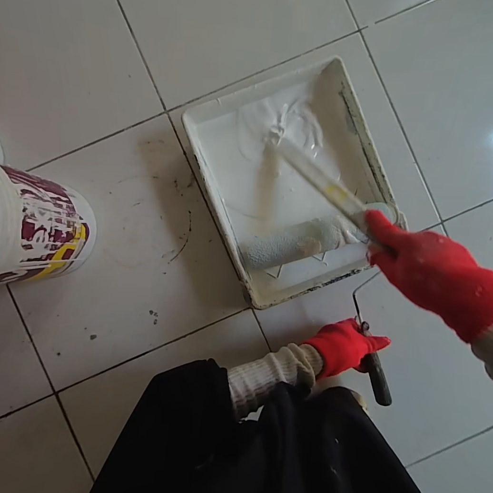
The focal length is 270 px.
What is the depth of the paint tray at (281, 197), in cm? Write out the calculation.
Edges: (257, 83), (337, 281)
Physical size: about 37.5 cm
Size in the image = sqrt((337 - 257)^2 + (281 - 83)^2) = 214 px
Distance from the camera = focal length * physical size / size in the image = 270 * 37.5 / 214 = 47.3 cm
